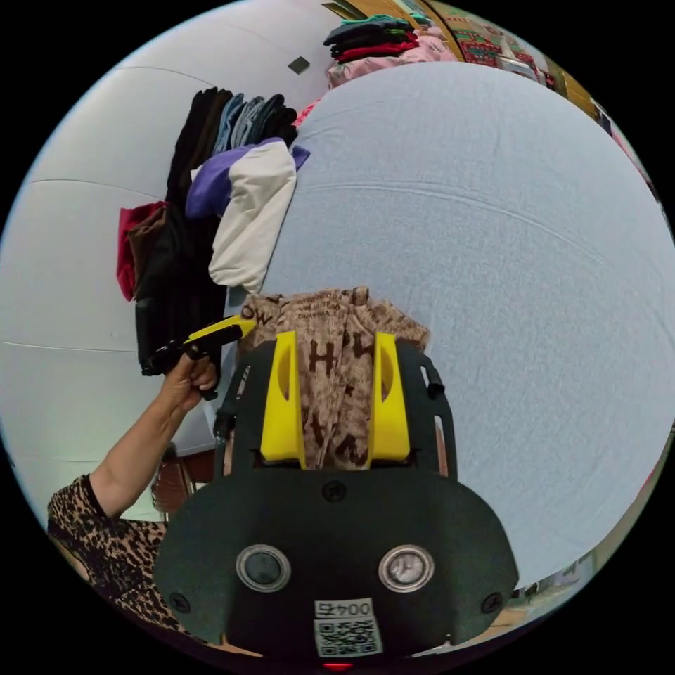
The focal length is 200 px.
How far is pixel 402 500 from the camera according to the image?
0.042 metres

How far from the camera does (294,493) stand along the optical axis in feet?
0.143

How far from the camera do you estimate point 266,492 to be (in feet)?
0.141

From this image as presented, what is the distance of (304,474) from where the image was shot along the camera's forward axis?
0.159 feet

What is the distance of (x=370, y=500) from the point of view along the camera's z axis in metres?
0.042

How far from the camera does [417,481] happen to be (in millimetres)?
46

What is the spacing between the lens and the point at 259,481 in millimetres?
46

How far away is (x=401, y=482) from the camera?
4.6 centimetres

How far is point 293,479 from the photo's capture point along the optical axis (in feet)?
0.154
